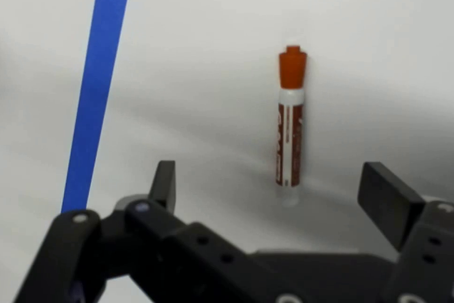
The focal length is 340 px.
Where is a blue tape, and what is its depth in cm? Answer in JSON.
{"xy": [110, 0], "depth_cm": 24.5}
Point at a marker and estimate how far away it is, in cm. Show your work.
Location: (293, 59)
Endpoints: (278, 125), (302, 126)
Size in the image = √((302 - 278)² + (126 - 125)²) = 24 px
Real size ≈ 1.7 cm
Depth = focal length × real size / size in the image = 340 × 1.7 / 24 = 24.1 cm
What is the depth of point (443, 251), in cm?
8.7
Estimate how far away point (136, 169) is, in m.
0.297
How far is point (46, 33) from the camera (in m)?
0.263
